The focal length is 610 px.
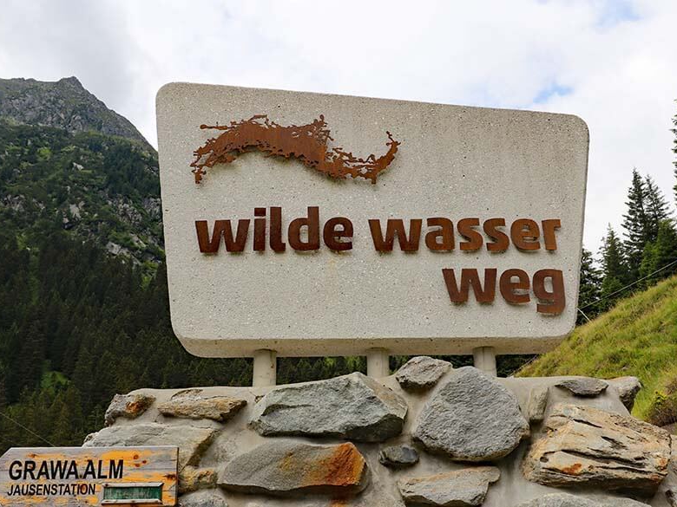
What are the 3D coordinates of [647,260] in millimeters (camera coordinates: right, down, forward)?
(17468, 391, 34514)

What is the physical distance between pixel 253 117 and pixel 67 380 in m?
56.7

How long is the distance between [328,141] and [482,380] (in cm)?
173

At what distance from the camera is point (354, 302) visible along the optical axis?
3671mm

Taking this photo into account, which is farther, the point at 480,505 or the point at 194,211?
the point at 194,211

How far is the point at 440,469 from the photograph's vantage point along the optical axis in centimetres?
309

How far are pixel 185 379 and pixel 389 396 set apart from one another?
40.5 meters

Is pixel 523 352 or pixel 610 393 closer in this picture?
pixel 610 393

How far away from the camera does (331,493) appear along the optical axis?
3020mm

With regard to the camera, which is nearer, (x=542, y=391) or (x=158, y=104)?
(x=542, y=391)

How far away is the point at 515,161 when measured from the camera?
3930mm

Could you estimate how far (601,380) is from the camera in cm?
343

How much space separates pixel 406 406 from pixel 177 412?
122cm

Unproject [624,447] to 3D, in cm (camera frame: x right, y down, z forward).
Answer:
(141, 96, 301)

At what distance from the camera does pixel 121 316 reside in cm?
5953

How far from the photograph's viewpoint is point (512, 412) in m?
3.13

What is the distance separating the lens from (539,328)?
3713mm

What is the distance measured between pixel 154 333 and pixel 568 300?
178ft

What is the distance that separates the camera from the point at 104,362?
4728cm

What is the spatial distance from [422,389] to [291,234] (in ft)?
3.96

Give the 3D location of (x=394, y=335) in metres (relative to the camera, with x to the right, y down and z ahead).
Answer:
(0.33, 0.49, 3.64)
